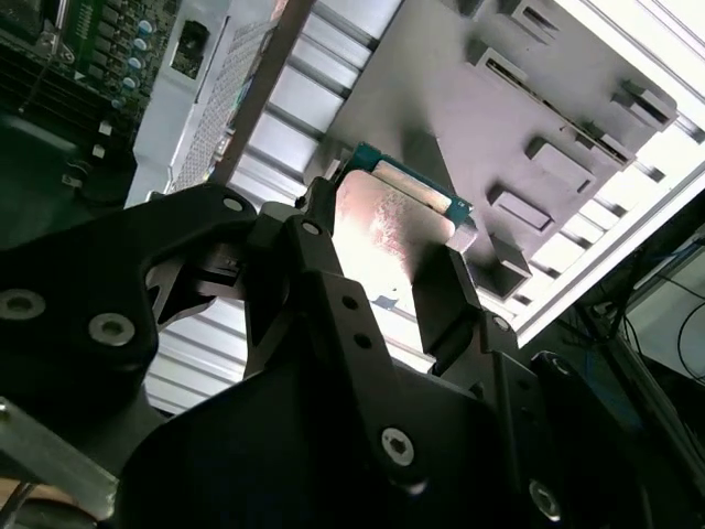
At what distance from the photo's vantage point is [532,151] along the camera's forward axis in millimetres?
340

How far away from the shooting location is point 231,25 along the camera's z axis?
16.6 centimetres

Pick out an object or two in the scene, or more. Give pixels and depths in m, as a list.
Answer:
- cpu (388, 220): 0.147 m

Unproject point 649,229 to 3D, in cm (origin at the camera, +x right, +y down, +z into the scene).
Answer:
(26.9, -2.8, 38.9)

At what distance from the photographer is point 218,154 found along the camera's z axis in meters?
0.328

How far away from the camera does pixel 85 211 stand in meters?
0.297

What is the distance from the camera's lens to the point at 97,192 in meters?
0.315

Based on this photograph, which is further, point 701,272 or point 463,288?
point 701,272

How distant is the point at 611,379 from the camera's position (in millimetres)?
1684

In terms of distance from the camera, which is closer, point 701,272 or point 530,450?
point 530,450

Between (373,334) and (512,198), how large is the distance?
311 millimetres

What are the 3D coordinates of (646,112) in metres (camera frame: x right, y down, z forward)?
(0.208, -0.104, 0.304)

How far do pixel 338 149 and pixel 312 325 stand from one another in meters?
0.275

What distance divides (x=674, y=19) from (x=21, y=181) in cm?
45.8

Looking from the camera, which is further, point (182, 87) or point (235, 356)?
point (235, 356)

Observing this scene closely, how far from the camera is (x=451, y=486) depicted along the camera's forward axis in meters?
0.069

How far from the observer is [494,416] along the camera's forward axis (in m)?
0.087

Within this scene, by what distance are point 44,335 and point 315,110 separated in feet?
1.010
